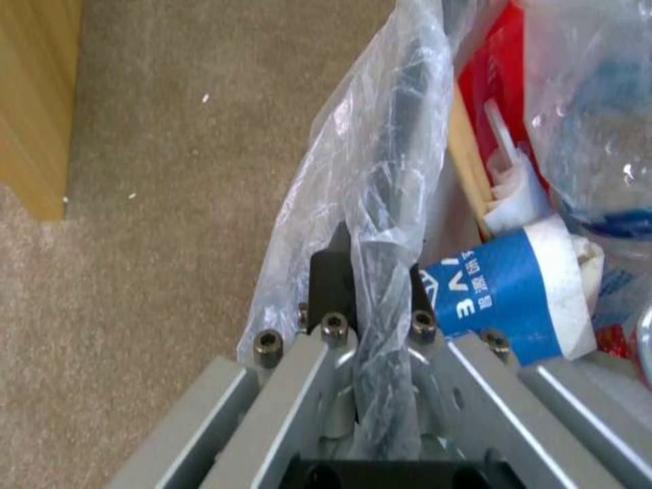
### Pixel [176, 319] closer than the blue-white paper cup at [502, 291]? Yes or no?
no

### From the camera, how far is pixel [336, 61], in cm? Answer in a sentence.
The camera is separated from pixel [336, 61] by 59.8 cm.

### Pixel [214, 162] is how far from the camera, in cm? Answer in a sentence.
Pixel [214, 162] lies at roughly 46.8 cm from the camera.

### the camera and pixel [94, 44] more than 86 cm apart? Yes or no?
no

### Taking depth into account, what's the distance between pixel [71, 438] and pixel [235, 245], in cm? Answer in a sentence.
In the real scene, pixel [71, 438] and pixel [235, 245] are separated by 22.9 cm, point to point.

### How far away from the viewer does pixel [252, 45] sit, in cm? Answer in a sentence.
The estimated depth of pixel [252, 45] from the camera is 55.1 cm.

